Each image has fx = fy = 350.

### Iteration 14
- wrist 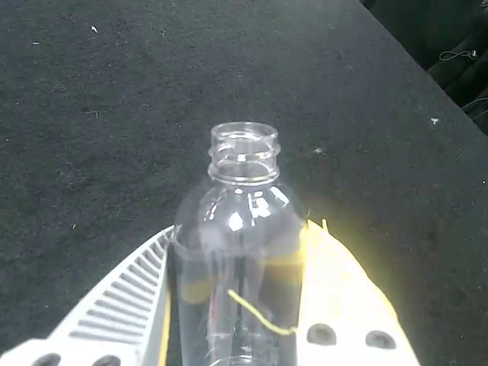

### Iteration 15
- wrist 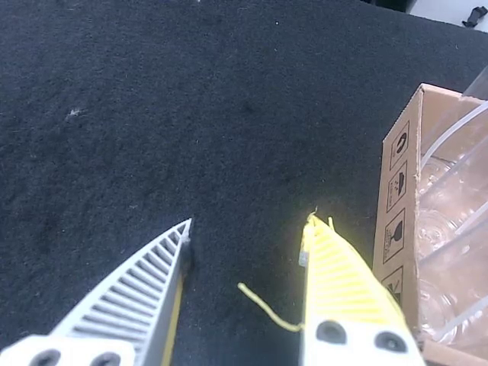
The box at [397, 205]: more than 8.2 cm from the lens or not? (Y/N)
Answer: Y
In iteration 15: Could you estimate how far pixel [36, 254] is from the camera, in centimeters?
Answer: ~18.0 cm
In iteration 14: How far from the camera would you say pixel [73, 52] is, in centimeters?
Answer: ~24.6 cm
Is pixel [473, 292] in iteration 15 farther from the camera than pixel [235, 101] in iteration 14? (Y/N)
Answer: N
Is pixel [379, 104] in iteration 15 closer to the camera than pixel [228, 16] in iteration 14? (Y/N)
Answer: Y
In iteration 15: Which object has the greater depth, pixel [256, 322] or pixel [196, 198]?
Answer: pixel [196, 198]
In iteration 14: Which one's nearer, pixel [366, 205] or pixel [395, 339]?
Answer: pixel [395, 339]
